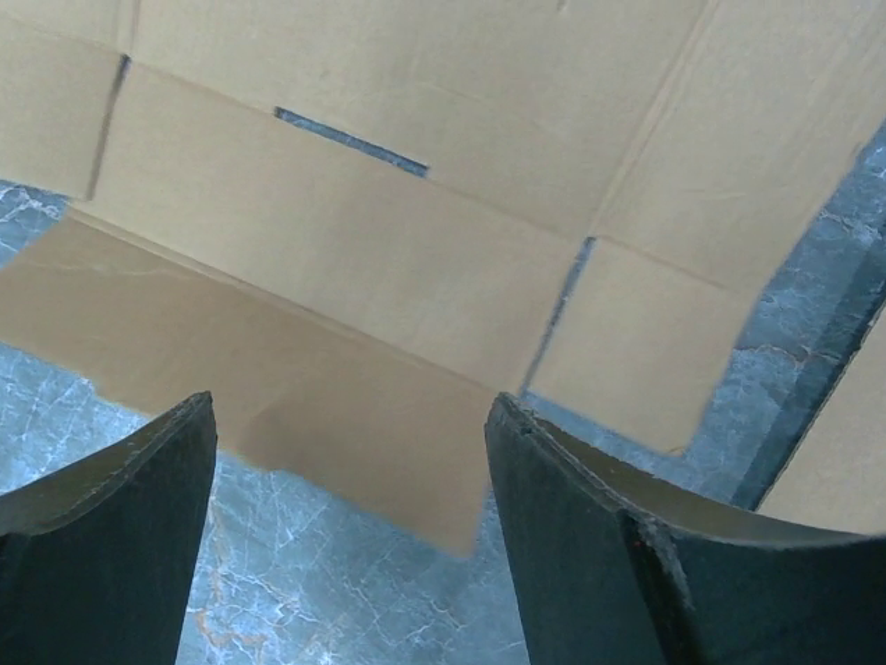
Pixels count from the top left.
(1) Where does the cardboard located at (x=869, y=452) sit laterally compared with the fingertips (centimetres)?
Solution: right: 16.3 cm
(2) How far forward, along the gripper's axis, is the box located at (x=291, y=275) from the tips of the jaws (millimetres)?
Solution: 72 mm
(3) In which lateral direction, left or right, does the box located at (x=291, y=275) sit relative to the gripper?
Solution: left
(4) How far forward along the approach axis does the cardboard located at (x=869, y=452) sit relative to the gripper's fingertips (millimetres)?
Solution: 9 mm
